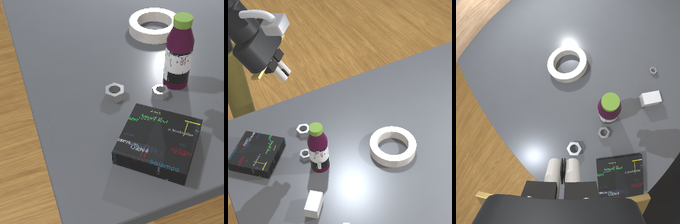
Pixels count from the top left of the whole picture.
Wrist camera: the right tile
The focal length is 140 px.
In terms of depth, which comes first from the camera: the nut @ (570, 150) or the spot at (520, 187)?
nut @ (570, 150)

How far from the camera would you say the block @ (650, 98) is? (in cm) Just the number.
29.5

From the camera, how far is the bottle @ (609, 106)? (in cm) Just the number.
21.5

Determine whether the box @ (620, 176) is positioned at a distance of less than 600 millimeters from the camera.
Yes

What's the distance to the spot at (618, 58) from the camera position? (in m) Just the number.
0.362

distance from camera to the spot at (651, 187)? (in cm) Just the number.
27.7

